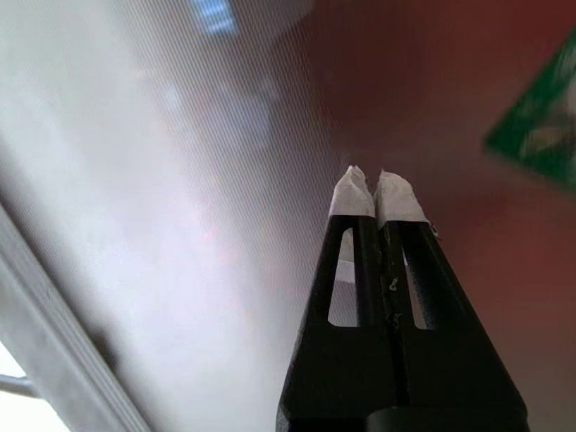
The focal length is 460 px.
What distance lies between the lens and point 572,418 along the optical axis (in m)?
0.36

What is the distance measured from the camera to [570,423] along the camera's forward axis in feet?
1.21

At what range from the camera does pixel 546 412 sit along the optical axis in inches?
14.60

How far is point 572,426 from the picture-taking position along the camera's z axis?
1.219 feet
